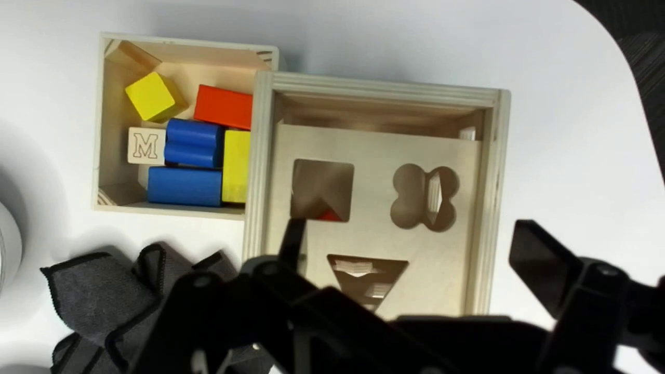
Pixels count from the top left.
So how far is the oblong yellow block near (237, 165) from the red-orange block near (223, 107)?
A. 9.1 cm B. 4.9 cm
B
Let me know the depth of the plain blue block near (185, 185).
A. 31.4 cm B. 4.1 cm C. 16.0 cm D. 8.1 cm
A
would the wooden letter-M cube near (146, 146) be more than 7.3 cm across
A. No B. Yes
A
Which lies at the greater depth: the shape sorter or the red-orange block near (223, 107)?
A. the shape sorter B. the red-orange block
B
